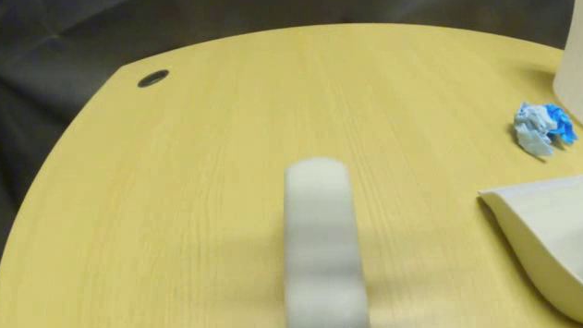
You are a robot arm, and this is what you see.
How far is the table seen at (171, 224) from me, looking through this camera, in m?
roughly 0.229 m

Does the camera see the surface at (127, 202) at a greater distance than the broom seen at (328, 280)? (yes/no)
yes

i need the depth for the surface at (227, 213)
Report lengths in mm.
roughly 228 mm

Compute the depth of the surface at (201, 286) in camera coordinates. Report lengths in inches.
roughly 7.2 in

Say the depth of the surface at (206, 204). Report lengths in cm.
roughly 23.8 cm

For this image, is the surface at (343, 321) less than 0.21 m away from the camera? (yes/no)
yes

